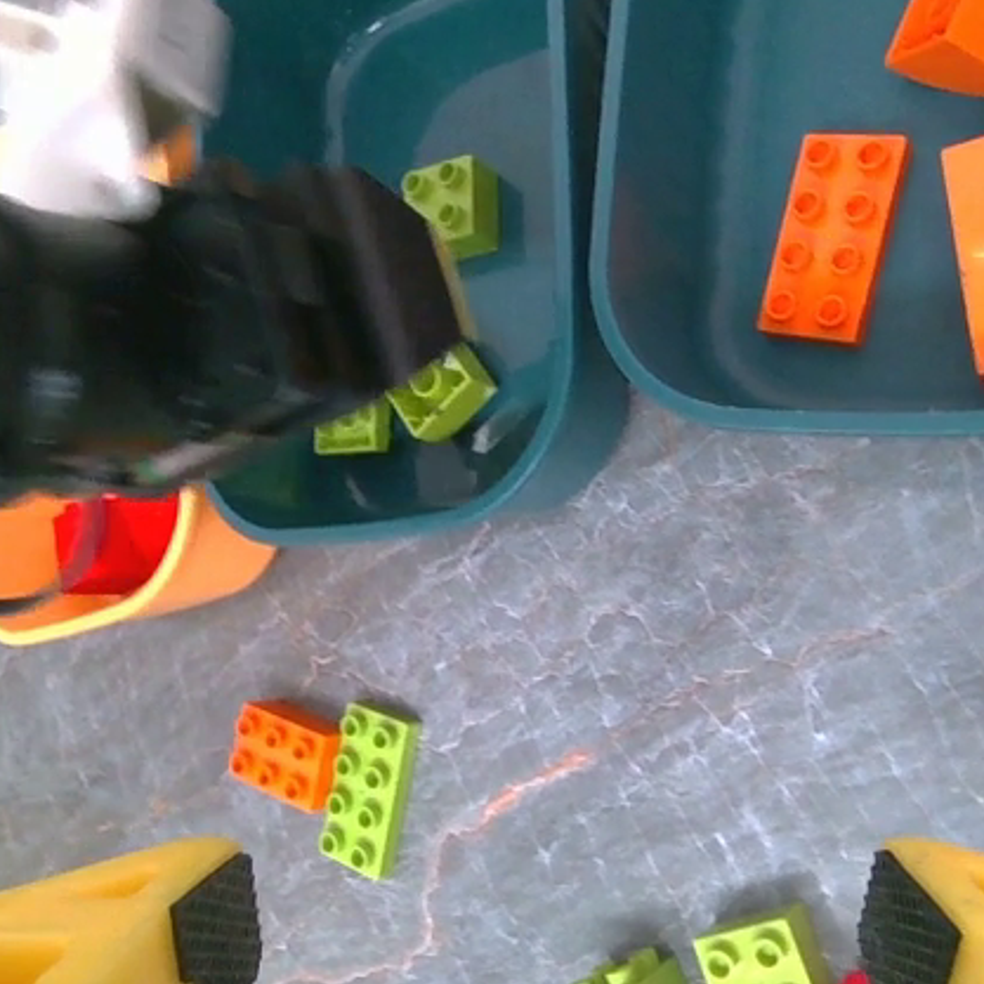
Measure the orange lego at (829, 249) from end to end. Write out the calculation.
Actual size ~ 6.3 cm
Endpoints: (808, 336), (858, 134)
Size in the image = sqrt((858 - 808)**2 + (336 - 134)**2) = 208 px
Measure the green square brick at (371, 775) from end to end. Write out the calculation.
Actual size ~ 6.3 cm
Endpoints: (354, 870), (383, 712)
Size in the image = sqrt((383 - 354)**2 + (870 - 712)**2) = 161 px
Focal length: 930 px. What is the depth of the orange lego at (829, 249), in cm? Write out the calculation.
Distance from the camera = focal length * actual size / size in the image = 930 * 6.3 / 208 = 28.2 cm
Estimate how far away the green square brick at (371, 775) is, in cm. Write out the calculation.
Distance from the camera = focal length * actual size / size in the image = 930 * 6.3 / 161 = 36.4 cm
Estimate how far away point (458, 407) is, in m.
0.34
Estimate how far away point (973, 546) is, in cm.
26.8
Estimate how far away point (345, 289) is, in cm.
22.2
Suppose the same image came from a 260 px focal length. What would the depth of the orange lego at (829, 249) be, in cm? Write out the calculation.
Distance from the camera = focal length * actual size / size in the image = 260 * 6.3 / 208 = 7.9 cm
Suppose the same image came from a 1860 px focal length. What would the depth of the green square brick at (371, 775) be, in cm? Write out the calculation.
Distance from the camera = focal length * actual size / size in the image = 1860 * 6.3 / 161 = 72.8 cm
